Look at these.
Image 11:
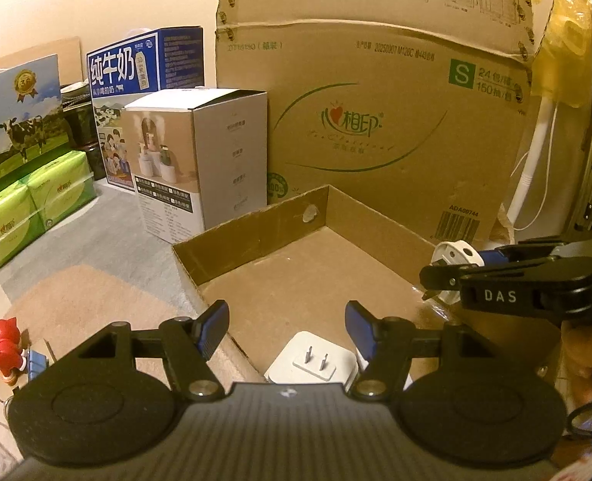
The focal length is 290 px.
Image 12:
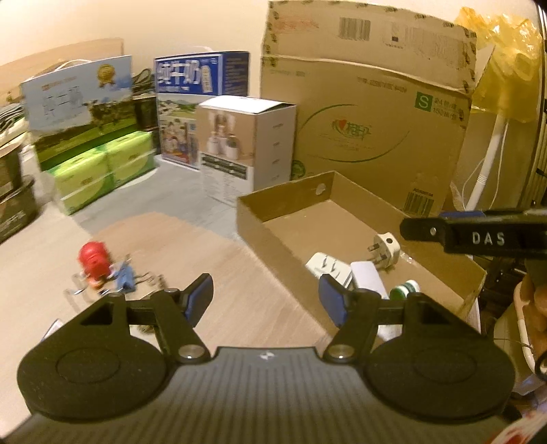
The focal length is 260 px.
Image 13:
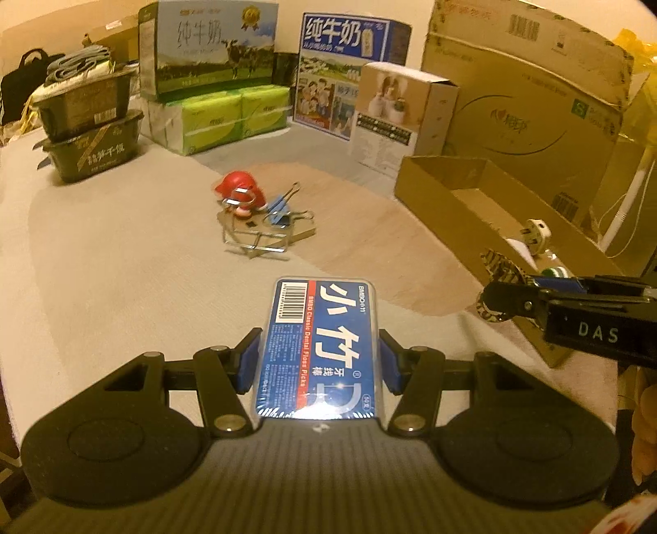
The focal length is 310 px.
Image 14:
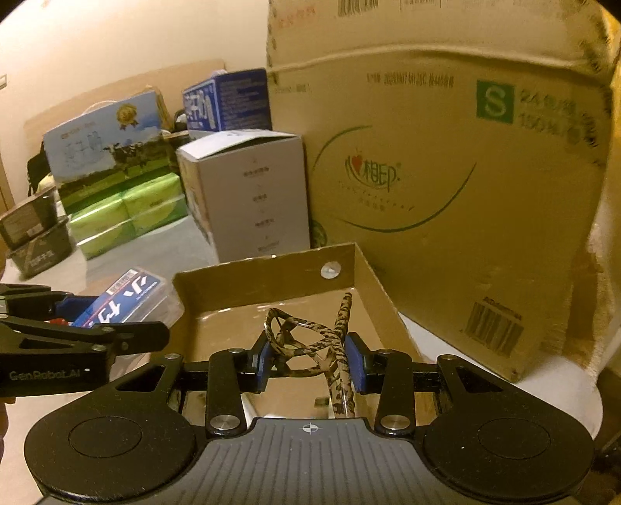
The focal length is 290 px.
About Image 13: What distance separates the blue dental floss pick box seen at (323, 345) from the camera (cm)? 12.2
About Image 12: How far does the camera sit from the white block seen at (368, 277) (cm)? 31.1
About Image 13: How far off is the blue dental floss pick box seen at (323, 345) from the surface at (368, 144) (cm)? 45.7
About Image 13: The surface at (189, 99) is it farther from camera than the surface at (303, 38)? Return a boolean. false
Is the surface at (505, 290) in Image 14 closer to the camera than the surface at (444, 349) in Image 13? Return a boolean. true
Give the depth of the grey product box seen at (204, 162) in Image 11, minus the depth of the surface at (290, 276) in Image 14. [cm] -6.8
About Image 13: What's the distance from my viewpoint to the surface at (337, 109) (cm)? 59.5
